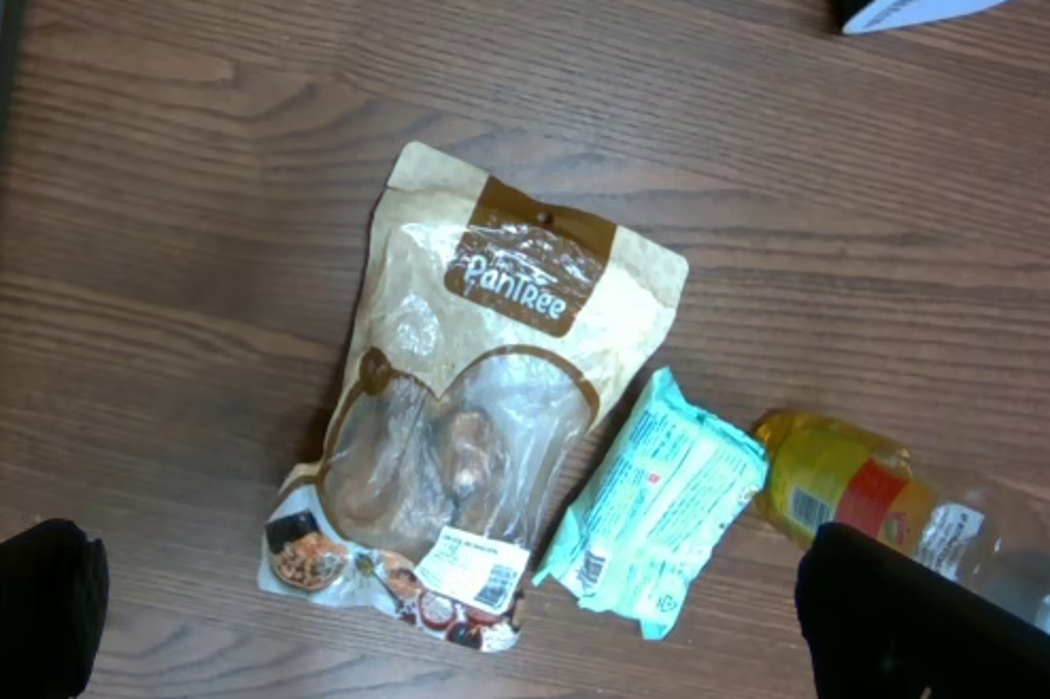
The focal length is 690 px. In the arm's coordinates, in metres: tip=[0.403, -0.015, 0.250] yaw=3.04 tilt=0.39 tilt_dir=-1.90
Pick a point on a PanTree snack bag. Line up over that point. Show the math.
PanTree snack bag: pixel (521, 296)
Going straight down, the gripper lands at: (383, 353)
Error right in the picture ~ 0.067 m
Error up in the picture ~ 0.025 m
Picture right, in the arm's axes = (cos(yaw), sin(yaw)) = (cos(3.04), sin(3.04)) = (-0.995, 0.101)
Picture up, in the arm's axes = (-sin(yaw), cos(yaw)) = (-0.101, -0.995)
Move = error right * picture right + error up * picture up = 0.067 * (-0.995, 0.101) + 0.025 * (-0.101, -0.995) = (-0.069, -0.018) m
Goal = tip + move = (0.403, -0.015) + (-0.069, -0.018) = (0.334, -0.033) m
Distance to move = sqrt((-0.069)**2 + (-0.018)**2) = 0.071 m
Lined up to begin with (within 0.02 m)? 0.071 >= 0.02, so no
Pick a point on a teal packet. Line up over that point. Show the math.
Teal packet: pixel (676, 479)
Going straight down, the gripper lands at: (383, 353)
Error right in the picture ~ 0.143 m
Error up in the picture ~ -0.064 m
Picture right, in the arm's axes = (cos(yaw), sin(yaw)) = (cos(3.04), sin(3.04)) = (-0.995, 0.101)
Picture up, in the arm's axes = (-sin(yaw), cos(yaw)) = (-0.101, -0.995)
Move = error right * picture right + error up * picture up = 0.143 * (-0.995, 0.101) + (-0.064) * (-0.101, -0.995) = (-0.136, 0.078) m
Goal = tip + move = (0.403, -0.015) + (-0.136, 0.078) = (0.267, 0.063) m
Distance to move = sqrt((-0.136)**2 + 0.078**2) = 0.157 m
Lined up to begin with (within 0.02 m)? 0.157 >= 0.02, so no
